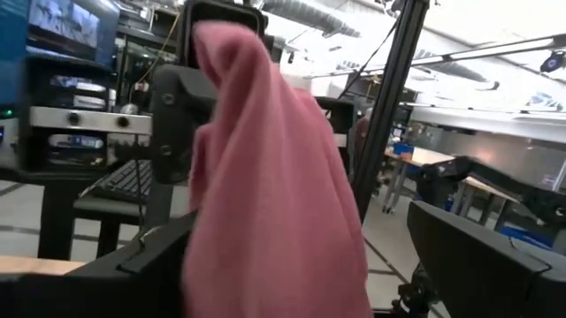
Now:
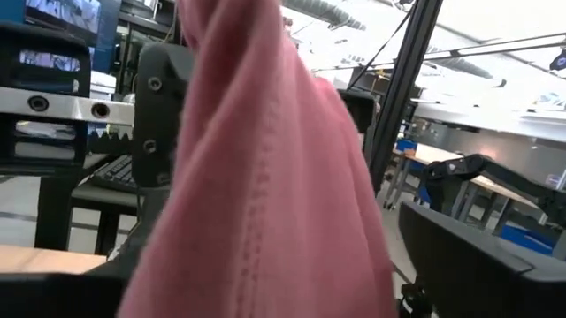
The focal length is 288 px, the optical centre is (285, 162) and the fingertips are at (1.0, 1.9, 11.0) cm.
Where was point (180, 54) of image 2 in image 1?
[189, 74]
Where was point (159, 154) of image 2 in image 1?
[173, 157]
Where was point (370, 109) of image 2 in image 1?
[351, 112]
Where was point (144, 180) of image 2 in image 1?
[162, 178]
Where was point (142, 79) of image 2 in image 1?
[157, 95]
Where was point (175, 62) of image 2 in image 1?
[185, 81]
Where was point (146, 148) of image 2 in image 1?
[163, 152]
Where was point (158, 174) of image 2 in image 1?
[172, 173]
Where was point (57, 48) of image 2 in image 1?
[83, 72]
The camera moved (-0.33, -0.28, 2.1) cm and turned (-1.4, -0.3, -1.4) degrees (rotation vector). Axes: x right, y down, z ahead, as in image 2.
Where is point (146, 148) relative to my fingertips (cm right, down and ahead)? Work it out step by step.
Same point in image 1: (163, 152)
Lens distortion: small, but the shift is too small to rely on once the turn is undone
Depth ≈ 12.1 cm
Right of the camera = (x - centre x) · depth / focal length = (146 - 285) · 12.1 / 288 = -5.8 cm
Down from the camera = (y - centre y) · depth / focal length = (148 - 162) · 12.1 / 288 = -0.6 cm
Offset = (right, down, depth) - fingertips = (-5.8, -0.6, 12.1) - (1.0, 1.9, 11.0) = (-6.8, -2.5, 1.1) cm
Would the fingertips close on that exact spot? no
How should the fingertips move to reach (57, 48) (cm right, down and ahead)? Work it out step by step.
Same point in image 1: (83, 72)
Lens distortion: small
With the camera's turn undone = (83, 72) rotated by (1.4, 0.3, 1.4) degrees = (86, 60)
Parallax in x = 86 - 57 = 29 px
Pixels from centre = 86 - 285 = -199 px
Depth = (focal length · move right - pixels from centre · move ahead) / parallax = (288 · (-0.33) - (-199) · 2.1) / 29 = (-95.04 - (-417.9)) / 29 = 322.86 / 29 = 11.1 cm
Right of the camera ≈ -8.9 cm
Down from the camera ≈ -4.5 cm
Offset = (right, down, depth) - fingertips = (-8.9, -4.5, 11.1) - (1.0, 1.9, 11.0) = (-9.9, -6.4, 0.1) cm
Would the fingertips close on that exact spot? no
